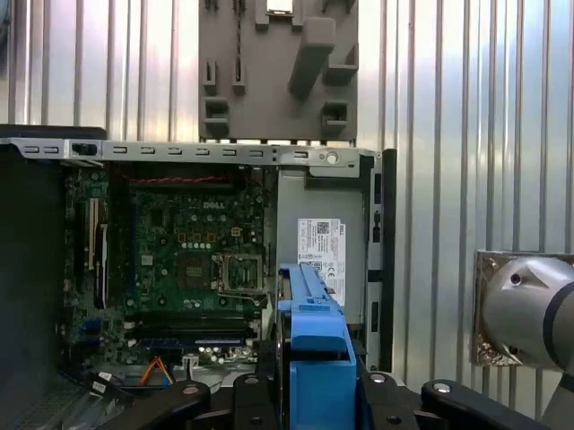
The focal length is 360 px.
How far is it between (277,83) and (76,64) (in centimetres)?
26.1

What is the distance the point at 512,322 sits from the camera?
0.445 metres

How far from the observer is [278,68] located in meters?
0.464

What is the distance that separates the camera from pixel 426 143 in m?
0.488

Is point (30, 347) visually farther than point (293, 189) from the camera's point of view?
Yes

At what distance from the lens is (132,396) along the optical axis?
1.239 feet

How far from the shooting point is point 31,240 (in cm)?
36.2

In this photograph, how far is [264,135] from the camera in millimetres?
462

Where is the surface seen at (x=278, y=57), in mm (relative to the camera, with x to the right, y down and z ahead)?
(-9, -213, 463)

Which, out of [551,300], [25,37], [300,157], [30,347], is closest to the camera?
[300,157]

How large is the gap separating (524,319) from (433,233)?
14.8cm

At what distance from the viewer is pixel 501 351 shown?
47.9 centimetres

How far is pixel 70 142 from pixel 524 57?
0.580 meters

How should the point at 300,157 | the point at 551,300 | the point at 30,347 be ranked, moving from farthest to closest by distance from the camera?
the point at 551,300 → the point at 30,347 → the point at 300,157

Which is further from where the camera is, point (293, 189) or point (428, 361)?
point (428, 361)

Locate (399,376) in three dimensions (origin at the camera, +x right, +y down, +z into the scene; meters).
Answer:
(0.157, 0.216, 0.486)

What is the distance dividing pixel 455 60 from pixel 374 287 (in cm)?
37.1

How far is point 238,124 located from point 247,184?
82 mm

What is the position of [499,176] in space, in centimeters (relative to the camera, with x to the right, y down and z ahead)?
(30.1, -6.2, 49.7)

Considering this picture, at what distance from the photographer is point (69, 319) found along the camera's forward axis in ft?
1.408

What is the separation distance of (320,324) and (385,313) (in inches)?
8.03

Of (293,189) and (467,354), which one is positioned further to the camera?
(467,354)

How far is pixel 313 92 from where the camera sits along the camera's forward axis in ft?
1.534
